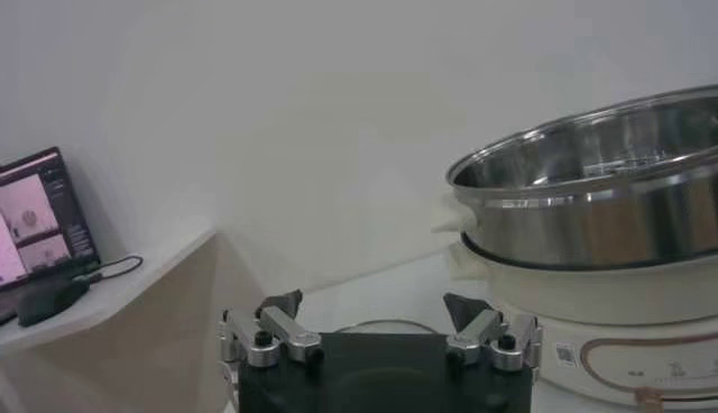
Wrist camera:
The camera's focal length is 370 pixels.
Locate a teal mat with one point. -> No teal mat in view
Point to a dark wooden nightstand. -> Dark wooden nightstand not visible
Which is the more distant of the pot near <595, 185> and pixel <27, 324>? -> Pixel <27, 324>
